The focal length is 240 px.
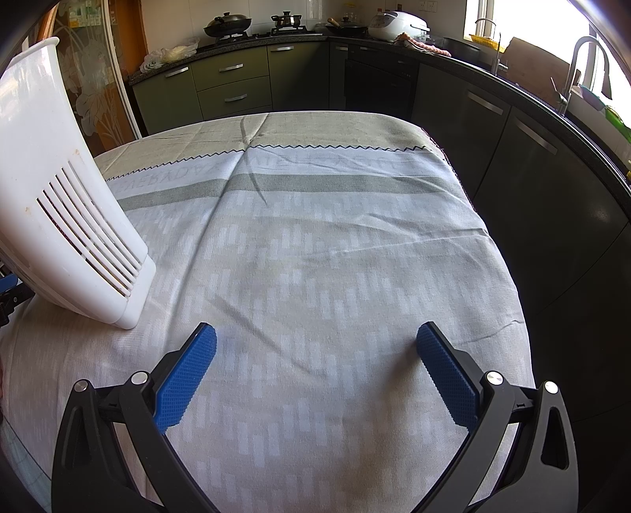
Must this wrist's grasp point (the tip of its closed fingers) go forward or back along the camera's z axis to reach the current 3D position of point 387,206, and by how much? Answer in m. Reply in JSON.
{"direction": "forward", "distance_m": 0.036}

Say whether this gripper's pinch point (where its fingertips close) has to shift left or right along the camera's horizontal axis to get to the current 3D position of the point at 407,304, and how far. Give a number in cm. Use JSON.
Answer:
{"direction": "right", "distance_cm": 4.9}

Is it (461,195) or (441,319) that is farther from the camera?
(461,195)

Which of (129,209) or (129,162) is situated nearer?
(129,209)

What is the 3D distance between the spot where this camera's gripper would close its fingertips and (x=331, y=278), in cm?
2.9

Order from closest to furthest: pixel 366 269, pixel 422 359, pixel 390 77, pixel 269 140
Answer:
pixel 422 359, pixel 366 269, pixel 269 140, pixel 390 77

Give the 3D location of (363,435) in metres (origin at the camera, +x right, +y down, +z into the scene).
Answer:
(0.022, 0.077, 0.085)

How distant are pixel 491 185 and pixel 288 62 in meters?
1.36

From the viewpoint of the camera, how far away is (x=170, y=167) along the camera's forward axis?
0.21m

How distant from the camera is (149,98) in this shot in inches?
39.15

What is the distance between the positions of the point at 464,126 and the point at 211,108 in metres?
1.44

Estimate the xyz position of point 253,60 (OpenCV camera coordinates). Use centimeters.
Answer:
(-36.0, -121.0, 106.8)

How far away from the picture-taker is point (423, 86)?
624 mm

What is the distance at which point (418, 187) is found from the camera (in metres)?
0.18

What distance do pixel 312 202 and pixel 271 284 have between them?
69 mm

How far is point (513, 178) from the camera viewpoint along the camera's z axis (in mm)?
449

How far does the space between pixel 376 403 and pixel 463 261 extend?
0.332 feet

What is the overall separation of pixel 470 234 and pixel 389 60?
1003mm

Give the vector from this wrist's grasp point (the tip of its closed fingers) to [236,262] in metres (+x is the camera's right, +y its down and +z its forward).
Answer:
(-0.047, -0.036, 0.011)

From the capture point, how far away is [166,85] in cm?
98.2

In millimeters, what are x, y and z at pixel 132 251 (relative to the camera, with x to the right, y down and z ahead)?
(-104, -5, 111)

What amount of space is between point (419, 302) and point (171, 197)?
20.8 cm

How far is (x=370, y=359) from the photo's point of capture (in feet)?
0.35

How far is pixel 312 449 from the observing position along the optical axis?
8.2 centimetres

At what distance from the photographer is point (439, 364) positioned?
8.2 centimetres

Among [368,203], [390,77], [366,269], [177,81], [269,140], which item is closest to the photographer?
[366,269]

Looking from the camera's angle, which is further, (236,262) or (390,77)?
(390,77)
